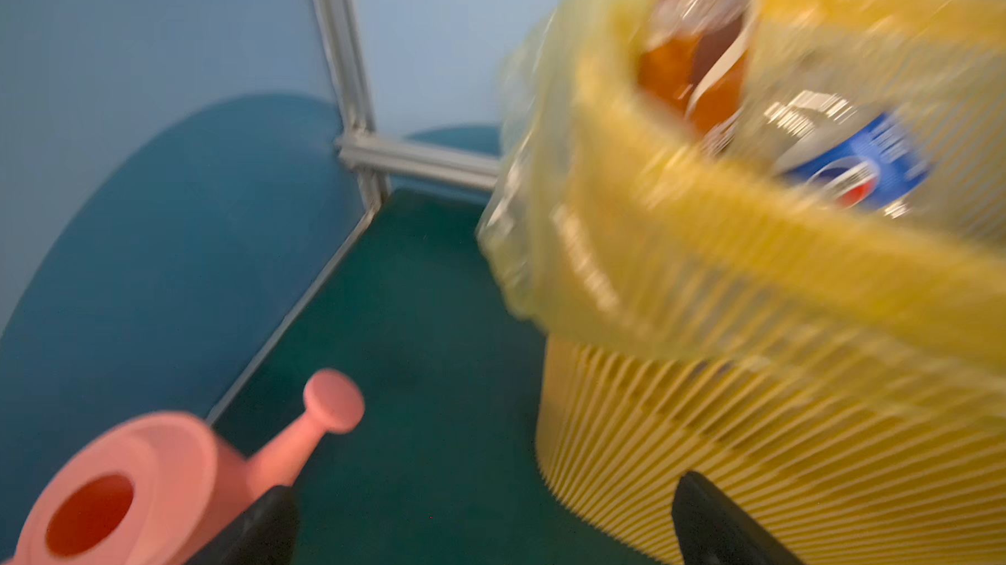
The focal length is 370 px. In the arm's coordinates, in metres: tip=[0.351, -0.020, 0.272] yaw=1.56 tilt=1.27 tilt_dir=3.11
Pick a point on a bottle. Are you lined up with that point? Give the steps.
Bottle: at (699, 25)
Where the gripper would land, going straight down: below the image
Gap right in the image ≈ 0.110 m
Gap up in the image ≈ 0.183 m
Image right, in the arm's axes = (cos(yaw), sin(yaw)) = (cos(1.56), sin(1.56)) = (0.011, 1.000)
Image up, in the arm's axes = (-sin(yaw), cos(yaw)) = (-1.000, 0.011)
Move = gap right × image right + gap up × image up = 0.110 × (0.011, 1.000) + 0.183 × (-1.000, 0.011) = (-0.182, 0.112) m
Target = tip + move = (0.351, -0.020) + (-0.182, 0.112) = (0.169, 0.092) m
Length of the move = √((-0.182)² + 0.112²) = 0.214 m
Lined up (within 0.02 m)? 0.214 ≥ 0.02, so no
